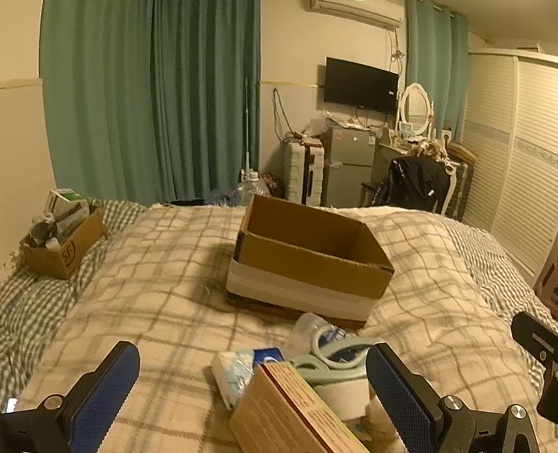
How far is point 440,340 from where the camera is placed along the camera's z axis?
28.3 cm

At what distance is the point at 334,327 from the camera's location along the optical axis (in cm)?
27.6

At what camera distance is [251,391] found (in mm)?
172

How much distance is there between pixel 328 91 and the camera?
7.393 feet

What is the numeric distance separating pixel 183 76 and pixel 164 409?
2.546 meters

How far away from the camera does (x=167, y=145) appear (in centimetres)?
229.4

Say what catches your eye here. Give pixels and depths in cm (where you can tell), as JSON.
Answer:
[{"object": "open cardboard box", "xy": [310, 255], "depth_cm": 33.2}, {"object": "small cardboard box", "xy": [66, 248], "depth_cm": 49.5}, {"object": "clear bottle", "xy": [310, 329]}, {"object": "grey-green tape dispenser", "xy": [330, 365], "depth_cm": 22.1}, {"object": "tissue pack", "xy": [234, 369], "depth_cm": 20.9}, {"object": "tan carton", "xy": [299, 436], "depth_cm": 13.1}]

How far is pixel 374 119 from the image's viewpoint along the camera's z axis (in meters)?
2.425

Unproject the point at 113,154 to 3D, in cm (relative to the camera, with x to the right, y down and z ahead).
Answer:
(-96.3, -46.8, 139.0)

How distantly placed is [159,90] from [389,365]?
2.568 meters

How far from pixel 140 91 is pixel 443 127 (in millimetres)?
2899

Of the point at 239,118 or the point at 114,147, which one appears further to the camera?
the point at 239,118

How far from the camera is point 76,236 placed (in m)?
0.530

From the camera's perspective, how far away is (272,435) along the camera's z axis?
0.474 feet

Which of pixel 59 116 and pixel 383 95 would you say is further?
pixel 383 95

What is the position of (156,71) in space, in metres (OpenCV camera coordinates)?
(-1.009, -1.404, 1.959)

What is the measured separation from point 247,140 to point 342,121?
0.878m

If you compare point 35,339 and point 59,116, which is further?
point 59,116
